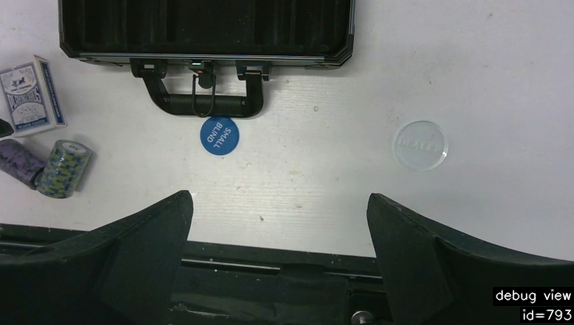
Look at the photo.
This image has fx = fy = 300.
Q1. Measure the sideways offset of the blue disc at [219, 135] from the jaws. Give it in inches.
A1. 3.0 inches to the left.

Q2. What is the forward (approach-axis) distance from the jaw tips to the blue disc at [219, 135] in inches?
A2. 6.9 inches.

